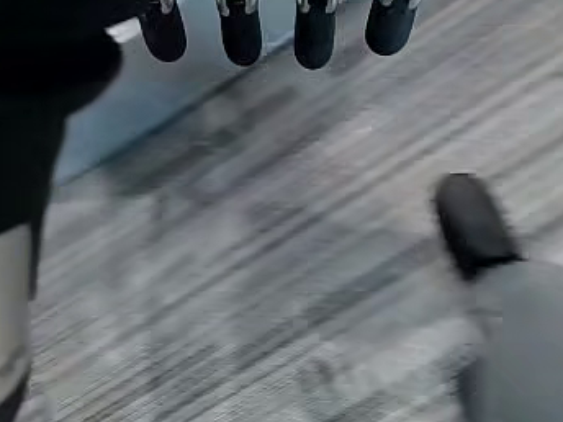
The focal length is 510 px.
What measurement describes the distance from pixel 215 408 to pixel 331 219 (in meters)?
0.25

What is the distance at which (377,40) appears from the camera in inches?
6.91

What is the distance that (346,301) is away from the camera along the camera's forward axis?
0.58 meters

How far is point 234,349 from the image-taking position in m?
0.59

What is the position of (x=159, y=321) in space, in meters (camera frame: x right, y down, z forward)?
(-0.143, 0.129, 0.609)

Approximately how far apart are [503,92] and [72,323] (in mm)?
565

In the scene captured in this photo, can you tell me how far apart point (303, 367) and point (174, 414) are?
157 mm

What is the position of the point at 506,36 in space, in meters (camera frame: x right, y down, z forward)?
(0.255, -0.199, 0.588)

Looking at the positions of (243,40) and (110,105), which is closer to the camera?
(243,40)

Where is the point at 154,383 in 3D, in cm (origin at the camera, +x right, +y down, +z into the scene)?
(-14.6, 19.7, 60.0)

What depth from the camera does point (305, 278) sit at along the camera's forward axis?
589 millimetres

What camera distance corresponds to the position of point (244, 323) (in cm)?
59.4

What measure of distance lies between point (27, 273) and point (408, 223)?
1.698 feet

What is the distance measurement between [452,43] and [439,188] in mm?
172

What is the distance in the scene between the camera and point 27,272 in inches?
3.78

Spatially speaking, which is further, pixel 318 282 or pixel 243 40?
pixel 318 282

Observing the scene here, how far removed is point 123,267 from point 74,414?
175 mm

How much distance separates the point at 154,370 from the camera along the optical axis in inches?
23.71

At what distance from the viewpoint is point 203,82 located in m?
0.57

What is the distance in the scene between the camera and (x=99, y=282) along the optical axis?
24.56 inches
